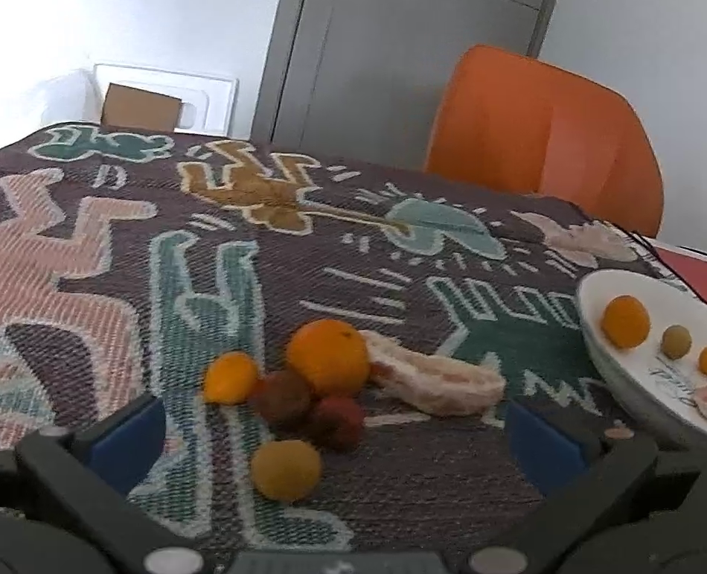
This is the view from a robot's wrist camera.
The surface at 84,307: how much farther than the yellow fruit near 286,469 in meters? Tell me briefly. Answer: Around 0.06m deeper.
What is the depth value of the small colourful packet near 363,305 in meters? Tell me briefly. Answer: I can't find the small colourful packet in this picture.
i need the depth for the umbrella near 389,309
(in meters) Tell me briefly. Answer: I don't see the umbrella anywhere in the frame.
